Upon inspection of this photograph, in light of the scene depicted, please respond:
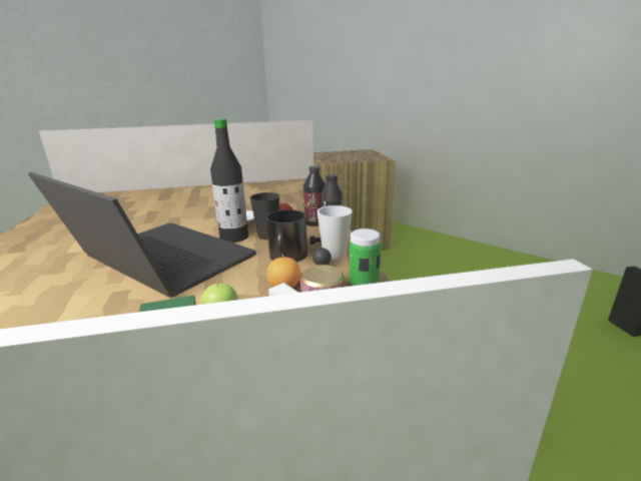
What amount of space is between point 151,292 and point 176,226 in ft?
1.100

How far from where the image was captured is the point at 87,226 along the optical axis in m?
0.754

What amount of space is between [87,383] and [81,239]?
2.319 feet

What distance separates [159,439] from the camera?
292 mm

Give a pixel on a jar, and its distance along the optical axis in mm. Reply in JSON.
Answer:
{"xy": [365, 258], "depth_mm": 704}

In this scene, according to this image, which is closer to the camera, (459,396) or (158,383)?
(158,383)

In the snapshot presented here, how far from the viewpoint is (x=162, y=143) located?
1.407m

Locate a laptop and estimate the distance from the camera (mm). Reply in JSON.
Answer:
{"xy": [124, 249], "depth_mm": 699}

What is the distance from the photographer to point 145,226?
107.7 cm

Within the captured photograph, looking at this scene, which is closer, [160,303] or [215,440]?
[215,440]

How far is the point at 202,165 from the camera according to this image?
1.467 metres

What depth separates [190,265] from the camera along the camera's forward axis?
2.688 feet

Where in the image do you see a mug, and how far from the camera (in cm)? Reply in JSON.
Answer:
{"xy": [286, 234], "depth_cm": 81.8}

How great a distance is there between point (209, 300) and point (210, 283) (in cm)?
15.2

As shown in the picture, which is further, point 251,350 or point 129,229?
point 129,229

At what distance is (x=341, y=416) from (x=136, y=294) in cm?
56.5

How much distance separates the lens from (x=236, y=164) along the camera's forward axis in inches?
35.56

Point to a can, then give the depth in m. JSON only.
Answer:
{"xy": [321, 278], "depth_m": 0.710}

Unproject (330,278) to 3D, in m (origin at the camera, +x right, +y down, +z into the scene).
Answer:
(0.018, 0.072, 0.709)

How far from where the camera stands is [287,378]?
0.964 feet

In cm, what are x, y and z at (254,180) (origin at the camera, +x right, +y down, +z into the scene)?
(-27.0, -24.5, 153.2)
